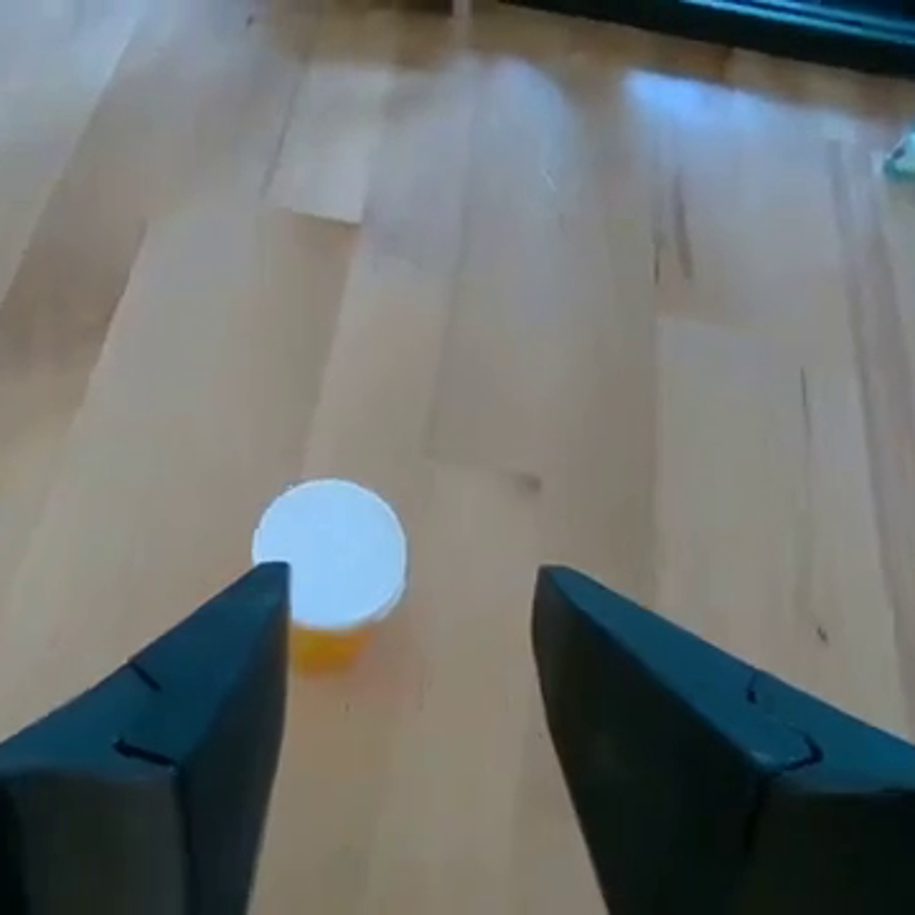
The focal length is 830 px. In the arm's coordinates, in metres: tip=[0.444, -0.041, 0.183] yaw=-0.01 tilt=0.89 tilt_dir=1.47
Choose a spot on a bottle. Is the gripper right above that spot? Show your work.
Bottle: at (331, 570)
Spot straight below the gripper: (311, 813)
Error right in the image ≈ -0.001 m
Error up in the image ≈ 0.057 m
Image right, in the arm's axes = (cos(yaw), sin(yaw)) = (cos(-0.01), sin(-0.01)) = (1.000, -0.010)
Image up, in the arm's axes = (-sin(yaw), cos(yaw)) = (0.010, 1.000)
Move = error right · image right + error up · image up = -0.001 · (1.000, -0.010) + 0.057 · (0.010, 1.000) = (0.000, 0.057) m
Target = tip + move = (0.444, -0.041) + (0.000, 0.057) = (0.444, 0.016) m
Distance to move = √(0.000² + 0.057²) = 0.057 m
Lined up (within 0.02 m)? 0.057 ≥ 0.02, so no
